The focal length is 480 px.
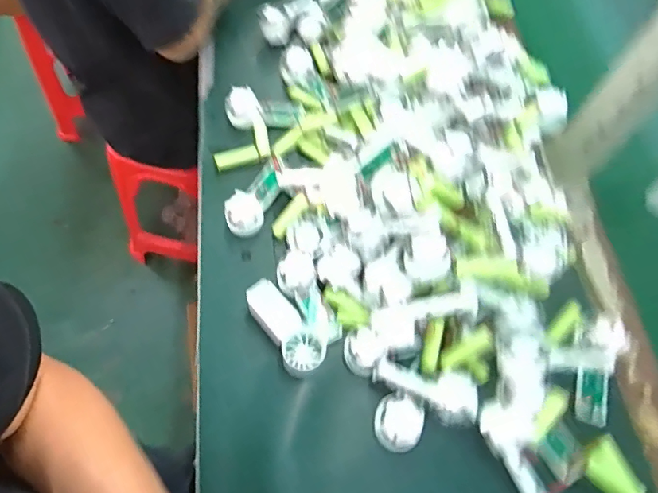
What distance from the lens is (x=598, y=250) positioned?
55.5cm

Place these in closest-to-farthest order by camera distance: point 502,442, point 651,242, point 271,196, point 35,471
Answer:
1. point 35,471
2. point 502,442
3. point 271,196
4. point 651,242

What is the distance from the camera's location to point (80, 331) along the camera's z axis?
1248 millimetres

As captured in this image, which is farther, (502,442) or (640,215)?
(640,215)

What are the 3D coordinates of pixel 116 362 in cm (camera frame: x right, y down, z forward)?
(-57.3, 31.2, 123.1)

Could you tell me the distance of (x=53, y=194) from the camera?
1443 millimetres

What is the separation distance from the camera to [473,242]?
1.447 ft

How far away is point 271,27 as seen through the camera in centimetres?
64.5

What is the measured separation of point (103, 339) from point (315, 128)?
99.6 centimetres

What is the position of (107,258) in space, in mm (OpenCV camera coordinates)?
(-644, 36, 1327)

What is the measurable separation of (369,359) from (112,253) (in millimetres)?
1116

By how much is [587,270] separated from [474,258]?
0.178m

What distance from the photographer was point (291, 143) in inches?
22.58

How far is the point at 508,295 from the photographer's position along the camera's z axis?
457 mm

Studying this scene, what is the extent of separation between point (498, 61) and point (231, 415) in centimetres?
43.2

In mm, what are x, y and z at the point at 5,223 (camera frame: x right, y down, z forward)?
(-1006, -71, 1383)

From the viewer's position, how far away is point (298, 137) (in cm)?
57.4

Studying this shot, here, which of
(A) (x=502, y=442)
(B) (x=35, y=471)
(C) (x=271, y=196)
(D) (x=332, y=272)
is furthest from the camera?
(C) (x=271, y=196)

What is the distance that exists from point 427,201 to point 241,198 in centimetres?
19.4

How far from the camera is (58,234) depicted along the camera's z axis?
1.365 m

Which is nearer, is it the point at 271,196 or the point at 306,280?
the point at 306,280

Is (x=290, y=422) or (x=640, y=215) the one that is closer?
(x=290, y=422)

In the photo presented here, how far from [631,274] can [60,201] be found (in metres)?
1.458
